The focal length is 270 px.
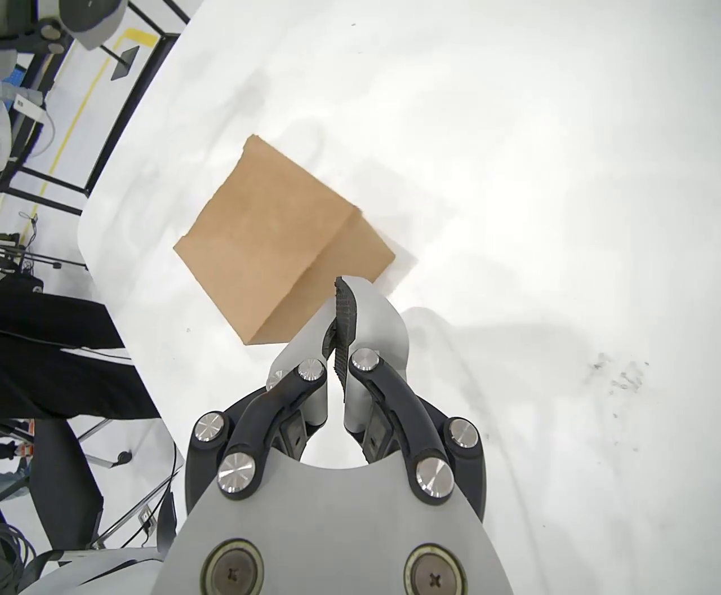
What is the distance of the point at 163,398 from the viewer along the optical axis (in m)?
0.264

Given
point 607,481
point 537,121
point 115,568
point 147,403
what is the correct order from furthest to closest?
point 147,403 > point 115,568 > point 537,121 > point 607,481

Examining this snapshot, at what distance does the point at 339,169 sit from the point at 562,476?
24.1cm

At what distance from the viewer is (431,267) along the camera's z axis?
17.3 cm

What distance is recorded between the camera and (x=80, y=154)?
1746 mm

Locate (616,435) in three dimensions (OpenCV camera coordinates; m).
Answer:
(0.136, 0.073, 0.123)

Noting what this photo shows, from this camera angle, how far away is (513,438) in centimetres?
14.3

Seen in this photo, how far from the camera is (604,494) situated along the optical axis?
0.121m

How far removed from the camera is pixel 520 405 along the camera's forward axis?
14.4 centimetres

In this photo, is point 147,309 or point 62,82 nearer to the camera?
point 147,309

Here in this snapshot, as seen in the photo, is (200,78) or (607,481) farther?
(200,78)

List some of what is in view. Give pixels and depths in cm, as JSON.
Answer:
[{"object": "carton", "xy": [270, 248], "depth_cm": 13.2}]

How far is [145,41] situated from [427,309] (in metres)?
2.566

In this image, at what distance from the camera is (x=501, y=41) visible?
0.561ft

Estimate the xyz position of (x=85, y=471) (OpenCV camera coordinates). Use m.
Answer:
(-0.724, 0.504, 0.697)

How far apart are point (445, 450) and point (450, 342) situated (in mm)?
102

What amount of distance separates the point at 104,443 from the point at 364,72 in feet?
6.077

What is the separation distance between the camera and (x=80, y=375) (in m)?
0.650
